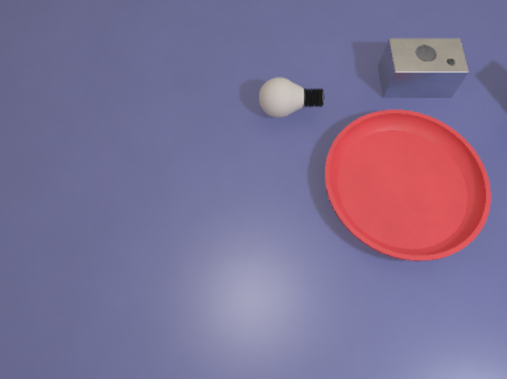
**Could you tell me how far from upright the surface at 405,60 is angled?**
90°

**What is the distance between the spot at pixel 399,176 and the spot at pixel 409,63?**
9.6 centimeters

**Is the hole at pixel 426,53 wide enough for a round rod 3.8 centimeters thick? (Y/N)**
N

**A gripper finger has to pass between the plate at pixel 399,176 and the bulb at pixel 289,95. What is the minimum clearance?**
2.7 centimeters

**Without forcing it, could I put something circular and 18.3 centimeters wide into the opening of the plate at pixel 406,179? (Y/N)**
N

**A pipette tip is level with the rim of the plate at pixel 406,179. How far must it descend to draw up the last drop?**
1.4 centimeters

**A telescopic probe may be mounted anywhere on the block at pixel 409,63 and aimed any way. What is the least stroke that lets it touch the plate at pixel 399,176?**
2.3 centimeters

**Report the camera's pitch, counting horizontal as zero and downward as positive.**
67°

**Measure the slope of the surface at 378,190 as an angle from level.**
0°

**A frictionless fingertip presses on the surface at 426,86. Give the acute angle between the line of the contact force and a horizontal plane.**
0°

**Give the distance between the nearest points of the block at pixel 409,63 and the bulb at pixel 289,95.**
5.8 centimeters

